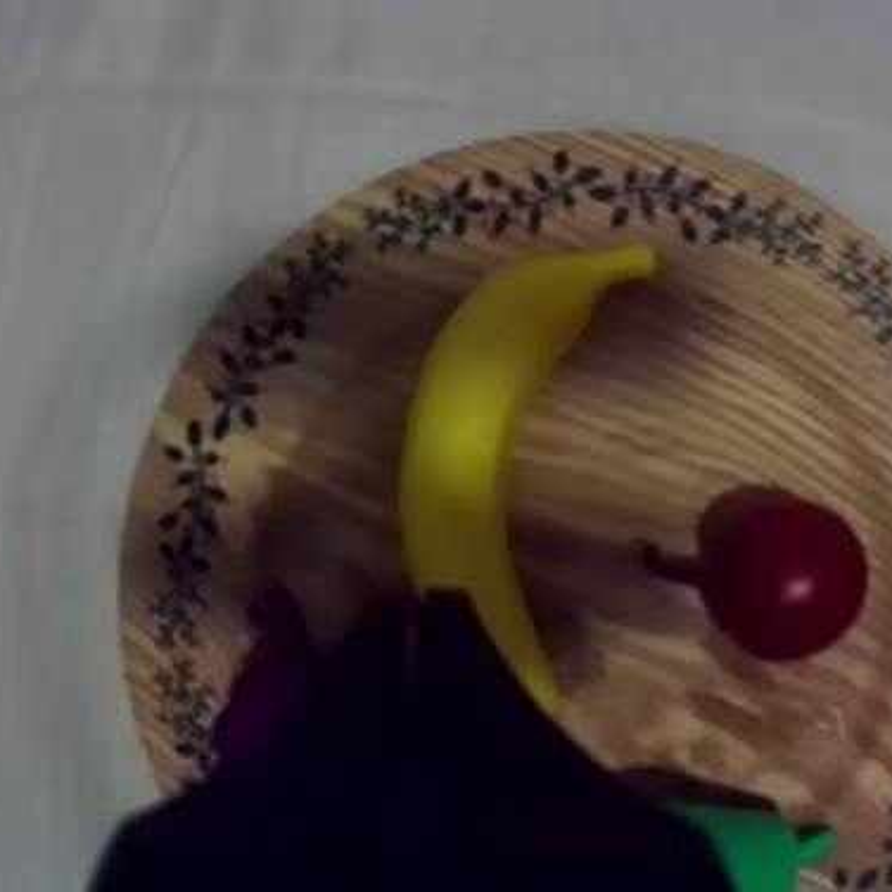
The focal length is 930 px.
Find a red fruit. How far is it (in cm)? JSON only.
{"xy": [776, 575], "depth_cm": 24.2}
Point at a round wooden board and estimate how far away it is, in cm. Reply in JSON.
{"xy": [776, 371], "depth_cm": 28.2}
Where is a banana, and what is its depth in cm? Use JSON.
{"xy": [515, 323], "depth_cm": 26.7}
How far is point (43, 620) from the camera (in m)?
0.315
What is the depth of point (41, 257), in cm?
32.2
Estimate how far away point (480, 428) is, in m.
0.262
